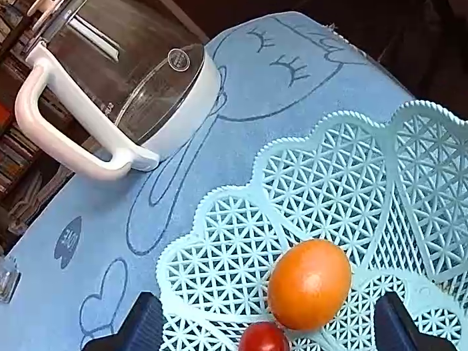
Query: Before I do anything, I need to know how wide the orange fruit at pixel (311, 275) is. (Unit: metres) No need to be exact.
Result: approx. 0.04 m
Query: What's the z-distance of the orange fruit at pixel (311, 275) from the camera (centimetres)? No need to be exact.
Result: approx. 18 cm
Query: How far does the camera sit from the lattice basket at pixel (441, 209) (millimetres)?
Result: approx. 169 mm
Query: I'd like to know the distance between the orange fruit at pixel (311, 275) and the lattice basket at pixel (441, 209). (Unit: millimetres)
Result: approx. 65 mm
